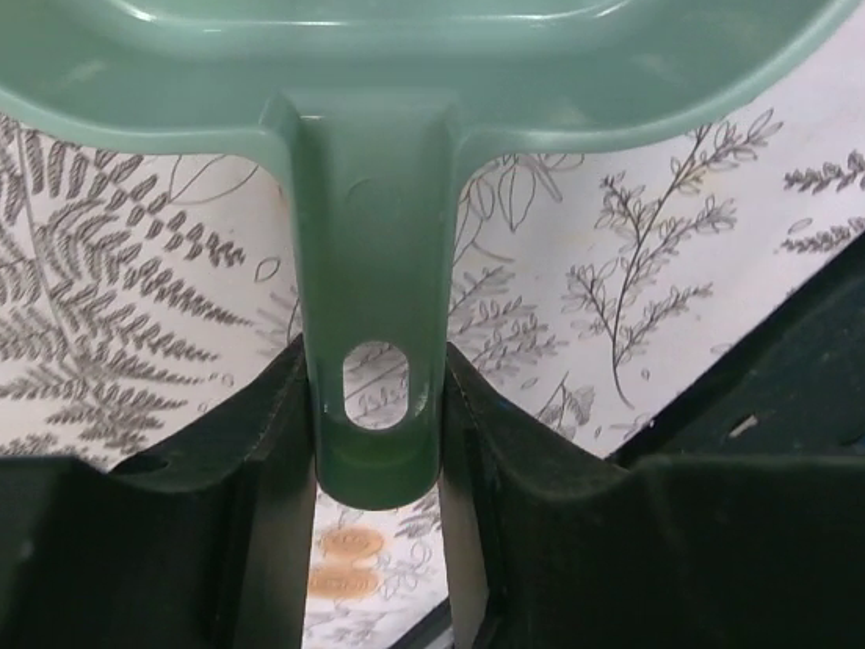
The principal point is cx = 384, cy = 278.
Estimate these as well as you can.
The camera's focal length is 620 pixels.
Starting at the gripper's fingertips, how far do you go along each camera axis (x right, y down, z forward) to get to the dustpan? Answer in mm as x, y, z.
[-1, -59, -42]
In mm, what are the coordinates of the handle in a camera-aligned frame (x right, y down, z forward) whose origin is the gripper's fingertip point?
[-1, -33, -57]
